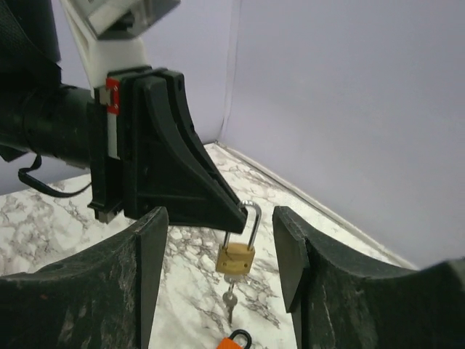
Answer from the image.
lateral gap from the jaws to the small brass padlock (inches; positive means right): 0.4
forward gripper travel left to the small brass padlock (inches): 0.6
